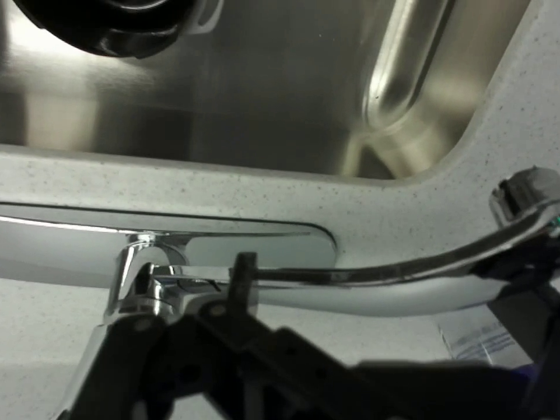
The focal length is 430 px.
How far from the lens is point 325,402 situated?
76 millimetres

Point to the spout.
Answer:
(368, 297)

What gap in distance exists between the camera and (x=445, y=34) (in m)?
0.33

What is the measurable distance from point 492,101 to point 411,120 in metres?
0.11

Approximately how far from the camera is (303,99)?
394mm

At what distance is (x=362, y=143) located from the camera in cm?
38.5

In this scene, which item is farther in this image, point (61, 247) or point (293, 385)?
point (61, 247)

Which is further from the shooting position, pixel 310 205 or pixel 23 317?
pixel 23 317

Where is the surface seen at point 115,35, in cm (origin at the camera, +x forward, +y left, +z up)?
(28.4, 10.8, 11.5)

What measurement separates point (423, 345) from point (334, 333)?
0.10m

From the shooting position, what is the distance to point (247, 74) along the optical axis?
1.252 feet

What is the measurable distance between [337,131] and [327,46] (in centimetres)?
7.5

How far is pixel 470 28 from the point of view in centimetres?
30.5

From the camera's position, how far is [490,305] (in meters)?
0.15

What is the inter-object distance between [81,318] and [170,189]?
0.481 ft

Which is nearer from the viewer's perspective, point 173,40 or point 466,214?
point 173,40

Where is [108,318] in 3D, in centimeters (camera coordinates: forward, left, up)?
(23.4, 9.3, -5.9)

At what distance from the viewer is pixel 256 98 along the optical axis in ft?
1.29
